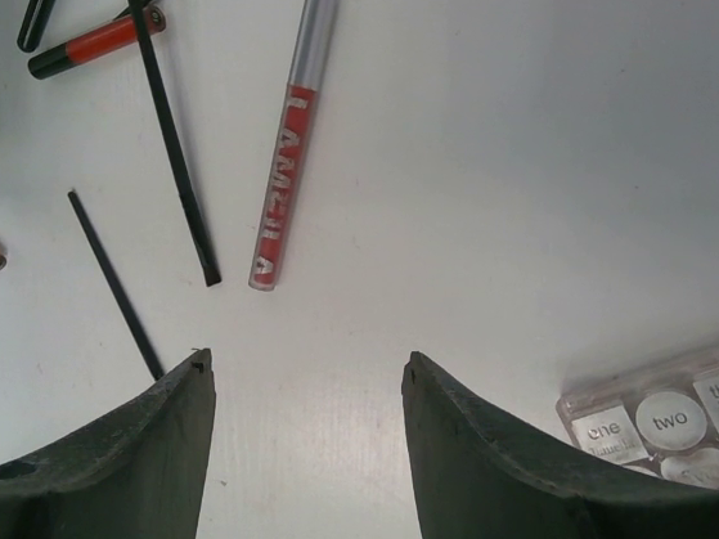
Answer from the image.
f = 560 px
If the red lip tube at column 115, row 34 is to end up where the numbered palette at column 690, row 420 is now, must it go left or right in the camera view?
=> right
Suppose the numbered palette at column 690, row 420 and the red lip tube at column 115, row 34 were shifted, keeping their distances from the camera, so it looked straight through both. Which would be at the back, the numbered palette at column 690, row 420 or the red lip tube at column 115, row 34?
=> the red lip tube
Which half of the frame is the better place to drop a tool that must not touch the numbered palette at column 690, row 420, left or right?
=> left
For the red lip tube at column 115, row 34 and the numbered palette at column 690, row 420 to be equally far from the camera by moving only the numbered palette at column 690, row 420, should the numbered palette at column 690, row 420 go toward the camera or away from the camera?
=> away from the camera
